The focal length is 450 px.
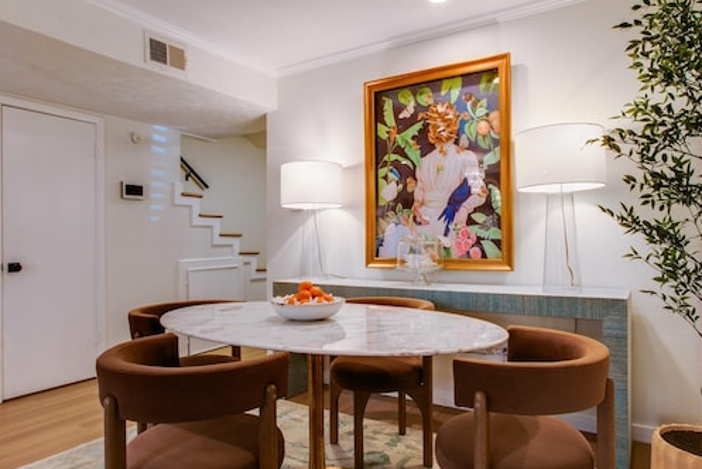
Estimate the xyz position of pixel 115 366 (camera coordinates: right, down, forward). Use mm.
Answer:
(-603, 340, 1172)

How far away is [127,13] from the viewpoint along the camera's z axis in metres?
2.88

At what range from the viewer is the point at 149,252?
422 cm

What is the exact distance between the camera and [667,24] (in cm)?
173

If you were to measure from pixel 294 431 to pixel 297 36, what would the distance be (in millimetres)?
2627

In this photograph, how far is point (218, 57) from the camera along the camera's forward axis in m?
3.45

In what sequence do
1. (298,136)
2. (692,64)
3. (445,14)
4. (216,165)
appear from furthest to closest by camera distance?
(216,165) > (298,136) > (445,14) > (692,64)

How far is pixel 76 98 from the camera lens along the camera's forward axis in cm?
348

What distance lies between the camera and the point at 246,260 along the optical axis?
512 cm

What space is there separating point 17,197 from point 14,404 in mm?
1493

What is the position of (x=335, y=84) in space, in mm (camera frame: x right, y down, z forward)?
(-115, -1177, 3565)

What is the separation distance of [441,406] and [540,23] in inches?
99.6

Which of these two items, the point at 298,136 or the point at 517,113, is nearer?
the point at 517,113

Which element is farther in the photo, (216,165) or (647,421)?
(216,165)

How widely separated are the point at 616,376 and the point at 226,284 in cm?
382

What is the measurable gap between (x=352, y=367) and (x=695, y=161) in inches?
80.3

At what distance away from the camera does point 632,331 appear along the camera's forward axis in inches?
94.9

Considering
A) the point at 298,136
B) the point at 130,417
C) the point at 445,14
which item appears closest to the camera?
the point at 130,417

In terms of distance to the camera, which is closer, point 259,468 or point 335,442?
point 259,468

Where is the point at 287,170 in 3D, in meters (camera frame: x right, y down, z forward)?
(-0.44, -0.45, 3.22)

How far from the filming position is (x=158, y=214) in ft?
14.1

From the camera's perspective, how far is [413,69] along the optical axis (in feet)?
10.5

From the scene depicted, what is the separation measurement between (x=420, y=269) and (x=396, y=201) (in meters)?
0.60
